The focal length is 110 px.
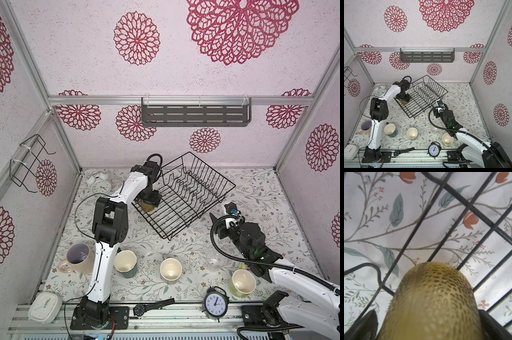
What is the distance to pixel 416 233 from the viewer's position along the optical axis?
11.6 cm

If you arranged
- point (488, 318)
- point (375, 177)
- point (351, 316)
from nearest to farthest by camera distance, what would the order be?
point (488, 318) < point (375, 177) < point (351, 316)

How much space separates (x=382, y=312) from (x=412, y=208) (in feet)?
0.440

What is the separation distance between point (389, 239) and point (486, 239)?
9.8cm

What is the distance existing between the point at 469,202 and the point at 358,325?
124 millimetres

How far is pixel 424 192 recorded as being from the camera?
0.103 metres

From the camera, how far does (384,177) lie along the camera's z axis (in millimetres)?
103

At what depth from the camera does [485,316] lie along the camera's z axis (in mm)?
81

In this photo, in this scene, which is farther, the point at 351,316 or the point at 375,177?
the point at 351,316

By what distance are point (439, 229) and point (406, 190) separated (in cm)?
4.6

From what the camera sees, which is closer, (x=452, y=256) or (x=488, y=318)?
(x=488, y=318)

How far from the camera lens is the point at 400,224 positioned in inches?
4.55

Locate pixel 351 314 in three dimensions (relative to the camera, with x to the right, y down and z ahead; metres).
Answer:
(-0.110, 0.079, 0.168)

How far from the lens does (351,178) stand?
0.108m

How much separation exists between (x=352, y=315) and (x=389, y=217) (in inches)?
5.80

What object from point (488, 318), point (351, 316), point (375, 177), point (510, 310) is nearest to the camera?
point (488, 318)

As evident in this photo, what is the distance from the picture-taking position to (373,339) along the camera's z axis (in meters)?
0.089

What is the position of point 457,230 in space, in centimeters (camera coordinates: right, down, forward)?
(2.9, -2.3, 11.0)

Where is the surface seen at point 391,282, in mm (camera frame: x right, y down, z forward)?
(-45, 30, 141)

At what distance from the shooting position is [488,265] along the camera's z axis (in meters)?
0.115

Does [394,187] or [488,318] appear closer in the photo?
[488,318]

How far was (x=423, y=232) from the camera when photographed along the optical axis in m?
0.115

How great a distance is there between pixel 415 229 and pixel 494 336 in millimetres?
101
